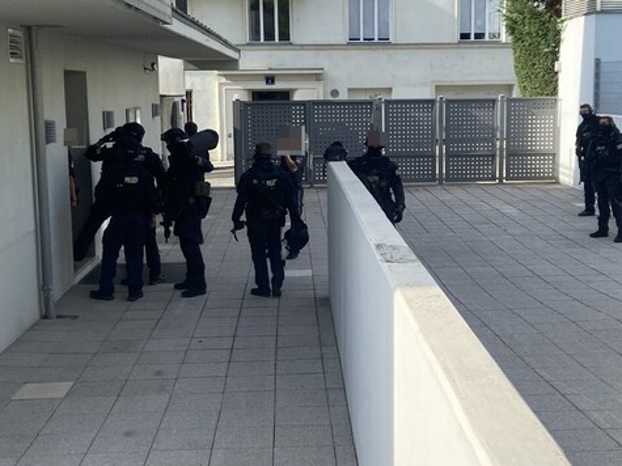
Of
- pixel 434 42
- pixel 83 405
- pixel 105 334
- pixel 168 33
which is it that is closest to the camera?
pixel 83 405

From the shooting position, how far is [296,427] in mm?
6070

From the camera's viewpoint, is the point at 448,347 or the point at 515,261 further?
the point at 515,261

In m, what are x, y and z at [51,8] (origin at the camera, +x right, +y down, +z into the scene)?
(-1.93, -1.67, 7.16)

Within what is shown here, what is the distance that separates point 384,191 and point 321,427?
5.31 m

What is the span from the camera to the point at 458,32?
32.0 m

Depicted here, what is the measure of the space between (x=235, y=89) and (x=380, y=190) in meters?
21.9

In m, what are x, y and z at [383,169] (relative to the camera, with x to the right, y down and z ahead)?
(0.83, -0.74, 11.00)

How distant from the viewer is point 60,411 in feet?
21.2

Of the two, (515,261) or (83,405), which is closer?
(83,405)

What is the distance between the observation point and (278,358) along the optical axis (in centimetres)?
770

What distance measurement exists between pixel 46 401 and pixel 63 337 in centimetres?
179

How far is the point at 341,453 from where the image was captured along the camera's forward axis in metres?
5.62

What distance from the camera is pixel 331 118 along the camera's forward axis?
19.9 m

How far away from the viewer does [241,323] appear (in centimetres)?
889

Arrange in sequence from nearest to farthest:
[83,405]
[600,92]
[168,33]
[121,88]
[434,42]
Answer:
[83,405] < [168,33] < [121,88] < [600,92] < [434,42]

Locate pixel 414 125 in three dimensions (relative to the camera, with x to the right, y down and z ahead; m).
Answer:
(2.18, -2.28, 20.01)

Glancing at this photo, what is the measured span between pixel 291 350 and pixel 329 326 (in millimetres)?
896

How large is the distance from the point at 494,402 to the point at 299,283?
27.5 ft

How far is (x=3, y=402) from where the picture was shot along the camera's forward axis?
6.68m

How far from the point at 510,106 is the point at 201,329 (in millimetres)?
13053

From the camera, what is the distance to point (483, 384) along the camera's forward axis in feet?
8.38

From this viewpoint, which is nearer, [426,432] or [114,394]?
[426,432]
